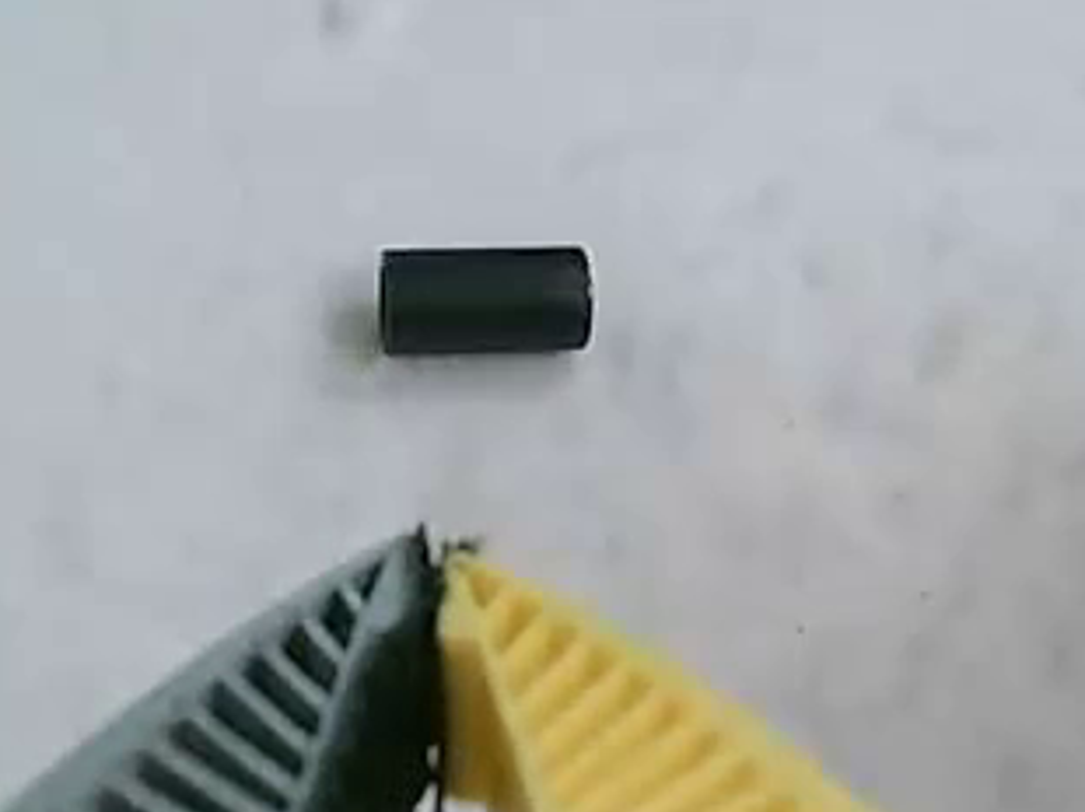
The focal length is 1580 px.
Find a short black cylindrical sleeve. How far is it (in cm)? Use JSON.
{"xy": [488, 299], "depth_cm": 26.8}
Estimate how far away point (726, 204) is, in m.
0.306
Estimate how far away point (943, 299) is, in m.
0.295
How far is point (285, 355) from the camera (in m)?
0.276
